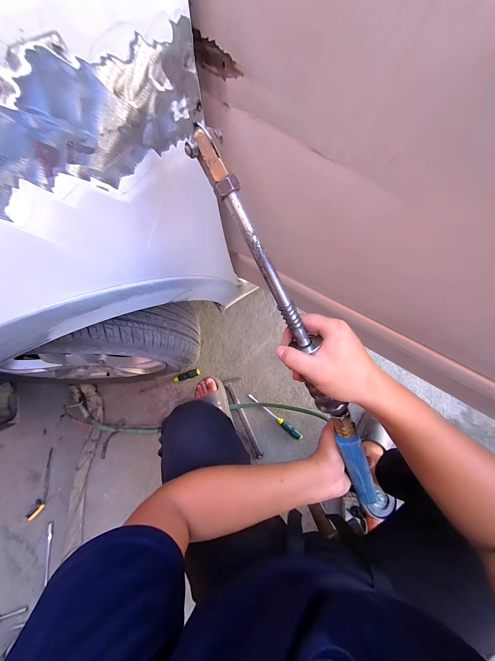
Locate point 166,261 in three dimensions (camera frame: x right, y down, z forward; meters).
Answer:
(-0.134, -0.114, 0.381)

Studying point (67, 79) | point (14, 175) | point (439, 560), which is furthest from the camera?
point (439, 560)

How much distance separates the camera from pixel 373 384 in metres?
0.24

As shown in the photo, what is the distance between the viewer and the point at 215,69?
9.07 inches

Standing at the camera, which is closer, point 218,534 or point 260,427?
point 218,534

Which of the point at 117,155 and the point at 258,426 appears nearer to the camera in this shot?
the point at 117,155

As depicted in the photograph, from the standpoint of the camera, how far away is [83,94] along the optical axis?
0.20 metres

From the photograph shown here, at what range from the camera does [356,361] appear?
245mm

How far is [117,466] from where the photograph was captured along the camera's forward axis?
0.87m

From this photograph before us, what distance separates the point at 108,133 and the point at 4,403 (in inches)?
33.49

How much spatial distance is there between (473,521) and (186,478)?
1.122 feet

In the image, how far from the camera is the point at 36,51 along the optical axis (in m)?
0.17

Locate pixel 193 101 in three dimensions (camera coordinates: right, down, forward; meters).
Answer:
(-0.055, -0.235, 0.236)

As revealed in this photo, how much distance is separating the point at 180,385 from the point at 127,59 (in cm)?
88.3

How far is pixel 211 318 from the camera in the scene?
3.321ft

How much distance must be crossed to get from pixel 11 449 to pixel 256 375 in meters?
0.98

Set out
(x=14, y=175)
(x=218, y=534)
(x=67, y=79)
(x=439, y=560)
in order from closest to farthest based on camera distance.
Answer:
(x=67, y=79)
(x=14, y=175)
(x=218, y=534)
(x=439, y=560)

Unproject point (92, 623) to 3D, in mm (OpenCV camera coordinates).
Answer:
(-106, 200, 157)

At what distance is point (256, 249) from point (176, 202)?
15.7cm

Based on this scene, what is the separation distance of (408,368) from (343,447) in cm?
38.2

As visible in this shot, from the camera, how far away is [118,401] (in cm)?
90.7

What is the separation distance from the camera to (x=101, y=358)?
62.3 cm

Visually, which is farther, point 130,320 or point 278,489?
point 130,320
